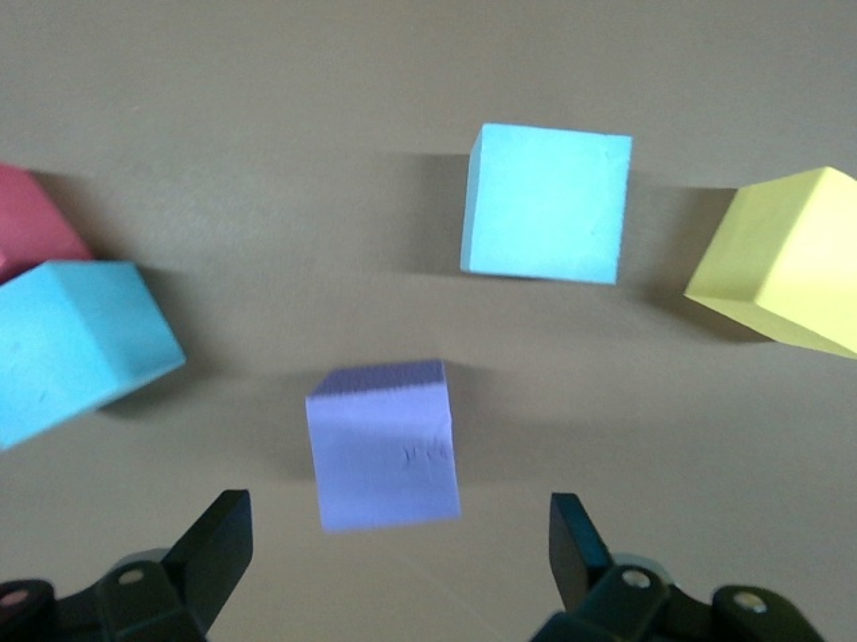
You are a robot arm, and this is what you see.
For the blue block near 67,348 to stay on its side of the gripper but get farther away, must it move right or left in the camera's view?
Left.
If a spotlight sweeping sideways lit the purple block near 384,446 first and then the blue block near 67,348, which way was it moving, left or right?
Left.
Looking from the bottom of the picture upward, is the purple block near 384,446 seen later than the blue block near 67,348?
No.
